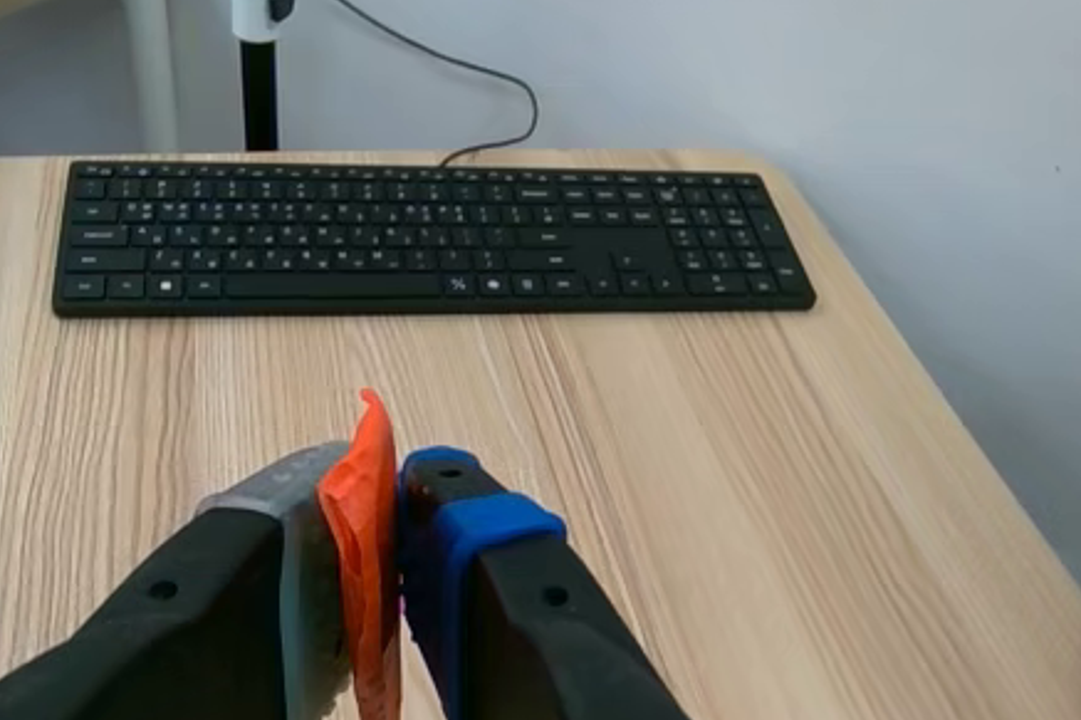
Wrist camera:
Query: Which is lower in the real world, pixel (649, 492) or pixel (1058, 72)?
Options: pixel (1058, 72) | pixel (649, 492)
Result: pixel (649, 492)
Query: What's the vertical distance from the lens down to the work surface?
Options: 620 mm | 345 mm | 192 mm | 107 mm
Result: 345 mm
